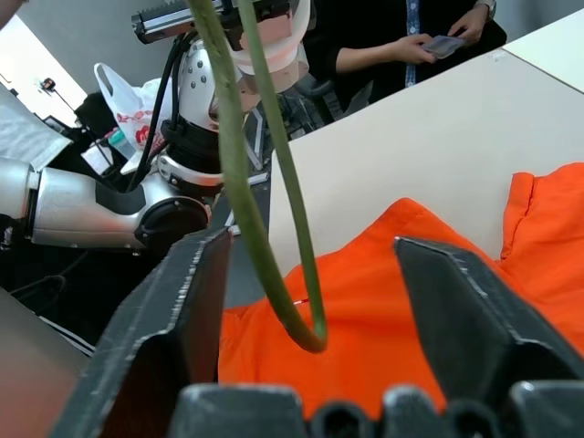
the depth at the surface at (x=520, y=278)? 26.1 centimetres
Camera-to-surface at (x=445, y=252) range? 7.7 centimetres
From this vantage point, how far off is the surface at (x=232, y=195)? 7.3 centimetres
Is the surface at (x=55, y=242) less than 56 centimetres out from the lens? yep
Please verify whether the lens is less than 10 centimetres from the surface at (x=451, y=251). yep
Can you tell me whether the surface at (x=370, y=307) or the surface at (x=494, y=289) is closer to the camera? the surface at (x=494, y=289)
